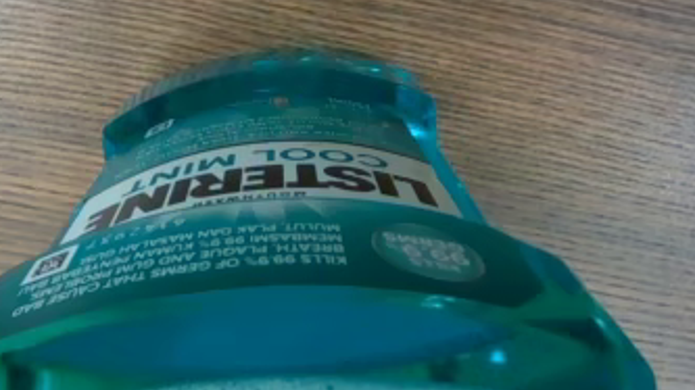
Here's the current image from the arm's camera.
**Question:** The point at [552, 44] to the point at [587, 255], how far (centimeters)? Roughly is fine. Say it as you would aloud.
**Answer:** Six centimetres

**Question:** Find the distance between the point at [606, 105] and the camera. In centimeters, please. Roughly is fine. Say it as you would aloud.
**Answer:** Nineteen centimetres

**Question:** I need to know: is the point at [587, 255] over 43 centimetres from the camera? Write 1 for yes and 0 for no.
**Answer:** 0

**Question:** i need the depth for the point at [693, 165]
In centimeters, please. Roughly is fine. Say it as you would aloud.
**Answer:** Twenty centimetres

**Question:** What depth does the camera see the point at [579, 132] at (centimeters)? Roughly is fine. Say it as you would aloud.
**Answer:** Nineteen centimetres

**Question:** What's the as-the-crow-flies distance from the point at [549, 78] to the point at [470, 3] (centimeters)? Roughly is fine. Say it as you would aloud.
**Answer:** Three centimetres

